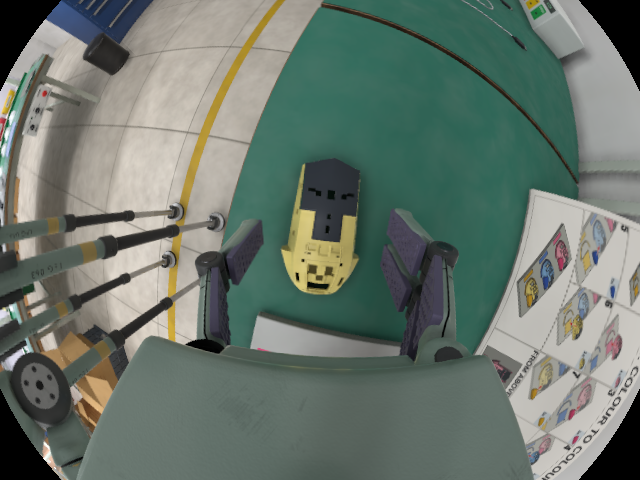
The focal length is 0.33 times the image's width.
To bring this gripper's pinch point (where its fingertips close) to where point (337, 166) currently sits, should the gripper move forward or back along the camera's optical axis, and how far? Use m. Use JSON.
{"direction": "forward", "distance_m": 0.036}

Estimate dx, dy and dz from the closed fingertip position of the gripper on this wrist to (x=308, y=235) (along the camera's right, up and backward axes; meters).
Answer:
(-0.011, 0.006, -0.030)

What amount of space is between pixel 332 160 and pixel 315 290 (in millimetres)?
115

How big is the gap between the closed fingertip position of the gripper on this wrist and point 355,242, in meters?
0.07

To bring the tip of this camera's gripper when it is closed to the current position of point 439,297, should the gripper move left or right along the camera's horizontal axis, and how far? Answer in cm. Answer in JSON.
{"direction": "right", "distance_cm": 3.5}

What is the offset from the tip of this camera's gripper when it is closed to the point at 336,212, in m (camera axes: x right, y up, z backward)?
(0.010, 0.023, -0.028)

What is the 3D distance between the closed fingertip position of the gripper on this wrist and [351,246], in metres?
0.04

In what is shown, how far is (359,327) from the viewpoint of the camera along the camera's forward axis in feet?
0.70

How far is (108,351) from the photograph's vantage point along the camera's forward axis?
30.0 cm

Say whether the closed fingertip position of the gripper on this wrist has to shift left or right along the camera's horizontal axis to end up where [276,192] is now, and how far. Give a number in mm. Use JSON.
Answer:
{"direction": "left", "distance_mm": 42}

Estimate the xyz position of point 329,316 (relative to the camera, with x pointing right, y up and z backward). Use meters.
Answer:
(0.010, -0.079, -0.210)

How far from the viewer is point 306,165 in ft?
0.56

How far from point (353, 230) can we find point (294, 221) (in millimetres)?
51

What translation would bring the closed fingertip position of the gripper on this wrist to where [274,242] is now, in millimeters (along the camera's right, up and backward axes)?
(-45, 0, -65)

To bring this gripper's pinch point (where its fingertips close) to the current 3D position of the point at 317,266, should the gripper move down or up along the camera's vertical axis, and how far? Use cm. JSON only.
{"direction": "down", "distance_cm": 1.9}

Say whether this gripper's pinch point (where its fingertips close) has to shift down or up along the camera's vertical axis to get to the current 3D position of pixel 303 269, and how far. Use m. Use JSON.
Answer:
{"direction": "down", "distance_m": 0.021}

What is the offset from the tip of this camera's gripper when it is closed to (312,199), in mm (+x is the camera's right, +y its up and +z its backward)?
(-8, 33, -29)

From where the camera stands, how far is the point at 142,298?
3.336ft

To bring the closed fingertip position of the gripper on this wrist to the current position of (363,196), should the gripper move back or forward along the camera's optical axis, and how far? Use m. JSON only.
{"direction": "forward", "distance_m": 0.062}

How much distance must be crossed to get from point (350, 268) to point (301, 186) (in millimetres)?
83
